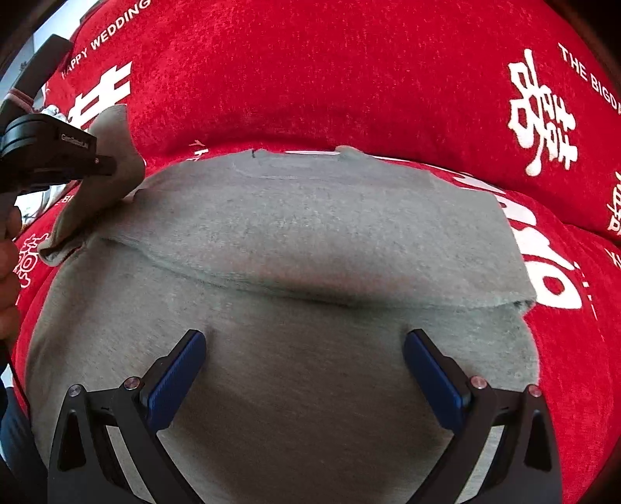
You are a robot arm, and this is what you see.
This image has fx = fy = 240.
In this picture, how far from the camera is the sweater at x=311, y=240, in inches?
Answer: Around 6.4 inches.
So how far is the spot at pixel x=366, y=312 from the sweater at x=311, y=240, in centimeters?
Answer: Straight line: 6.3 centimeters.
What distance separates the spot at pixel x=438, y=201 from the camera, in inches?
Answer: Approximately 7.4 inches.
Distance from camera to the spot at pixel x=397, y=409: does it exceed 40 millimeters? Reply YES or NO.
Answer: YES.
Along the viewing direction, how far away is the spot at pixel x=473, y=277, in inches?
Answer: It's 4.8 inches away.
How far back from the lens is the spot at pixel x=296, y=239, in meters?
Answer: Roughly 0.165 meters.
